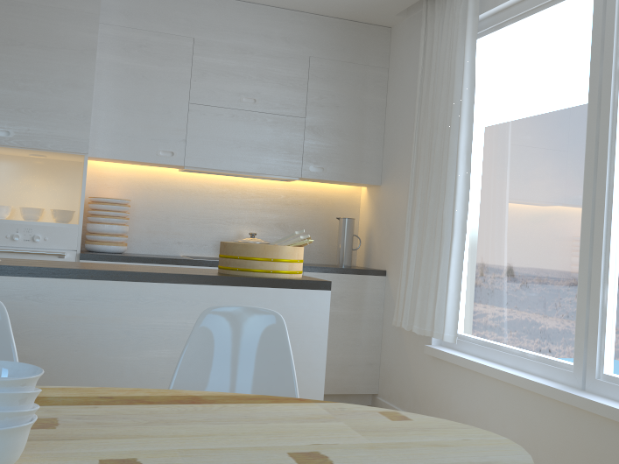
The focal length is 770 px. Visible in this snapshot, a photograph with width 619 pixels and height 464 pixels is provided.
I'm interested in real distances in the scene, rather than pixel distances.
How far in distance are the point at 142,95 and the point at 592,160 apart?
2920 mm

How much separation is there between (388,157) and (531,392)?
230 cm

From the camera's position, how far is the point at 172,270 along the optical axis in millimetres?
3327

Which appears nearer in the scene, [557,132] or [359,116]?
[557,132]

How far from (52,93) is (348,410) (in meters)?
3.52

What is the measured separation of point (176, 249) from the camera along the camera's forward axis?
5511 millimetres

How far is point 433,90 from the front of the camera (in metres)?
4.66

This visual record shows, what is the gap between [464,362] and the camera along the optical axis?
4.14 m

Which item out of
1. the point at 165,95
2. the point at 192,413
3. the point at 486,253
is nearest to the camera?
the point at 192,413

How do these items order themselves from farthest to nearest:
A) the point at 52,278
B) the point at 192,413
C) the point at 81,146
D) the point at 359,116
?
the point at 359,116
the point at 81,146
the point at 52,278
the point at 192,413

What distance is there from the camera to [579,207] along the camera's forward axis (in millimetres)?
3501

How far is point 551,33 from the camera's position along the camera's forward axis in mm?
3801

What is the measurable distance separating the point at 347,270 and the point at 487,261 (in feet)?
4.11

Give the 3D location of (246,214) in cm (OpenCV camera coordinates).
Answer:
(-45, -12, 566)

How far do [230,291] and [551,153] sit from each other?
1.72 m

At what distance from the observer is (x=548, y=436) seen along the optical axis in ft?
11.4

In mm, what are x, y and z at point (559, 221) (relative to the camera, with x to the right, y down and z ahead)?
(1196, -52, 3634)

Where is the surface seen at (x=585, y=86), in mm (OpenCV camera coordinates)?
(1281, -677, 3512)

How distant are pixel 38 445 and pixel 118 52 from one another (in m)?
3.98

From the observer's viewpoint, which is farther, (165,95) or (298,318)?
(165,95)

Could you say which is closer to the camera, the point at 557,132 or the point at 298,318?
the point at 298,318

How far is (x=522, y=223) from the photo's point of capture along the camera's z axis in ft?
12.9

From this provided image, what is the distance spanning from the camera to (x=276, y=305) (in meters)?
3.25
